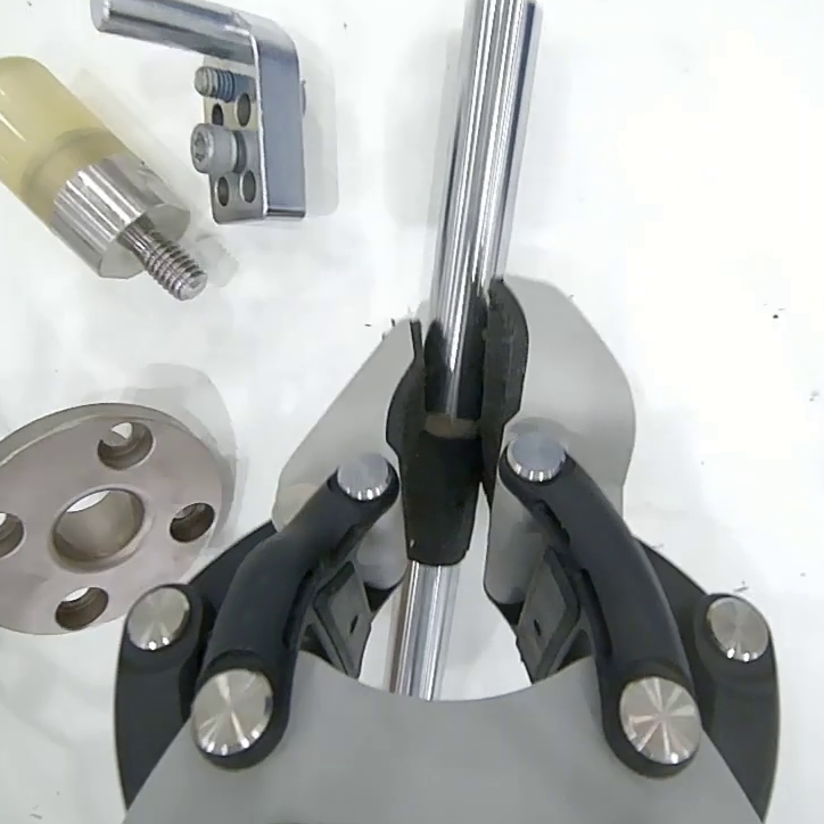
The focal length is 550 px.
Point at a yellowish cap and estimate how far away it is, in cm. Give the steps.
Pixel: (56, 155)
Endpoints: (45, 225), (123, 144)
Apparent size = sqrt((123 - 45)**2 + (225 - 144)**2) = 112 px
True size ~ 2.5 cm
Distance = focal length * true size / apparent size = 550 * 2.5 / 112 = 12.3 cm
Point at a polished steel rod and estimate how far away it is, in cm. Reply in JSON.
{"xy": [493, 109], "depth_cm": 10.1}
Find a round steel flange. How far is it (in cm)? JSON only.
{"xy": [79, 528], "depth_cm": 12.4}
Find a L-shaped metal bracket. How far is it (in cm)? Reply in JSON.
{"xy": [252, 109], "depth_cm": 11.1}
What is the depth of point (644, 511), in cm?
14.1
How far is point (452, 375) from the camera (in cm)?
11.2
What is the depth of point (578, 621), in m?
0.068
